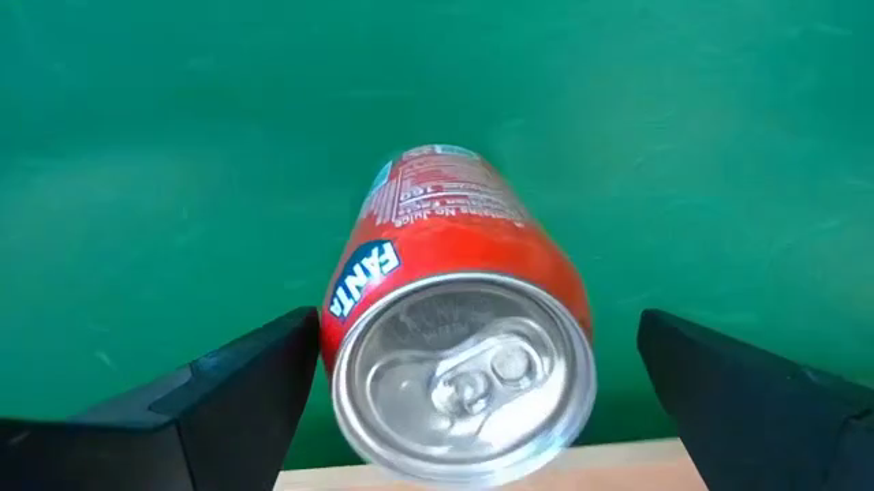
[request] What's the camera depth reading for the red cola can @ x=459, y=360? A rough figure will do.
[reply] approximately 9 cm
